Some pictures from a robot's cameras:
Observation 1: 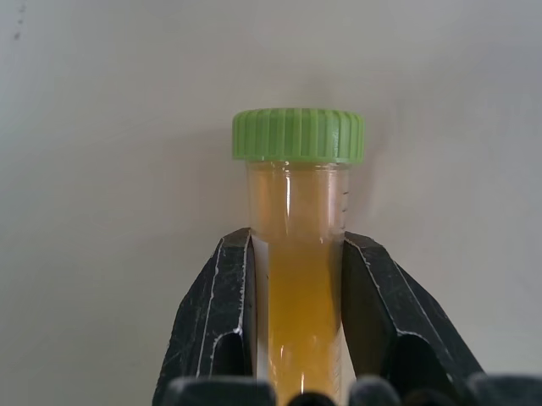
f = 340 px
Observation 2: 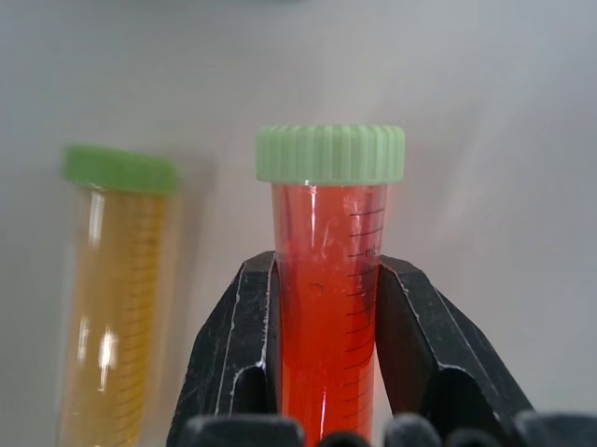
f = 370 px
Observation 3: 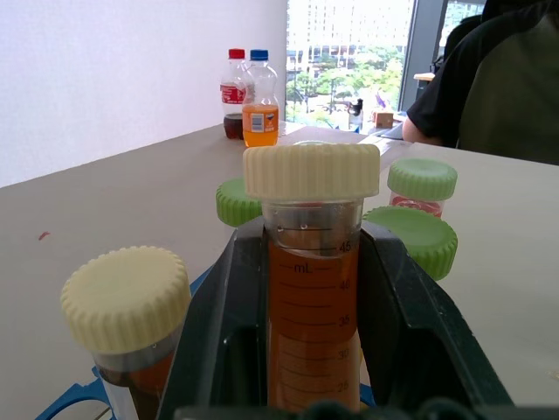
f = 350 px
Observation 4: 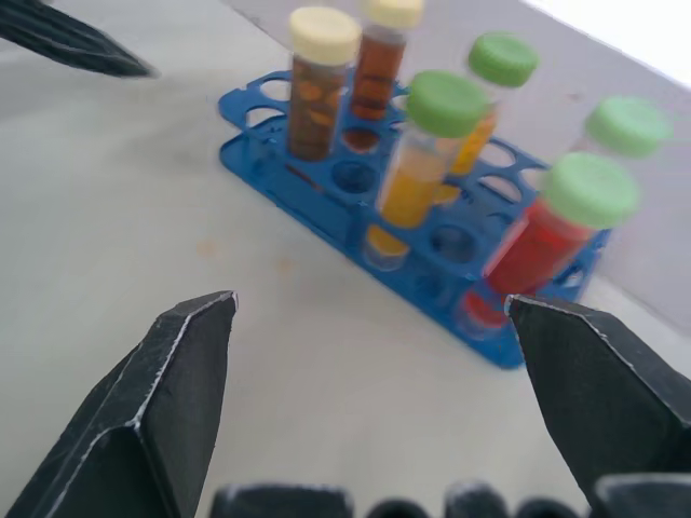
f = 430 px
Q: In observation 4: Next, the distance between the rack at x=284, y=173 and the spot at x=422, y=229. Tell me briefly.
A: ~0.099 m
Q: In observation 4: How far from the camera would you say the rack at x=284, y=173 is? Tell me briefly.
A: The camera is 0.277 m from the rack at x=284, y=173.
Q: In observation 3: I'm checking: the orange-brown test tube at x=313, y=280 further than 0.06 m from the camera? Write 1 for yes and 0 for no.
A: 1
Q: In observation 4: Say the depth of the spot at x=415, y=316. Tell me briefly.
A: Looks like 0.268 m.
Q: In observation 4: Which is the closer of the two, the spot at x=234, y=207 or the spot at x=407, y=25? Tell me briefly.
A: The spot at x=407, y=25 sits closer.
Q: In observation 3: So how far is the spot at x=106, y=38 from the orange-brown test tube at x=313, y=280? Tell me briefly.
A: Estimated: 0.798 m.
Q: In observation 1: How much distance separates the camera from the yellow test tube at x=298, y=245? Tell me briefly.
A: 0.081 m or so.
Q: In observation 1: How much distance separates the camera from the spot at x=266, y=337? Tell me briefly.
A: Maybe 0.088 m.
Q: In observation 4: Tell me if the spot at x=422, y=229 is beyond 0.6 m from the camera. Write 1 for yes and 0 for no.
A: 0
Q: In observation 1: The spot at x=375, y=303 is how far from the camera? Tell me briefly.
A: Approximately 0.065 m.
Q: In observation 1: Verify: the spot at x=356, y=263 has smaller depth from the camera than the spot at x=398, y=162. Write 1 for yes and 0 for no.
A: 1
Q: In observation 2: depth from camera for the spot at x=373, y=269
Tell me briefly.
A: It's about 0.085 m away.
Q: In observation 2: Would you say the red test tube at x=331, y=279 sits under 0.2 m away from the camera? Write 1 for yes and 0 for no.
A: 1
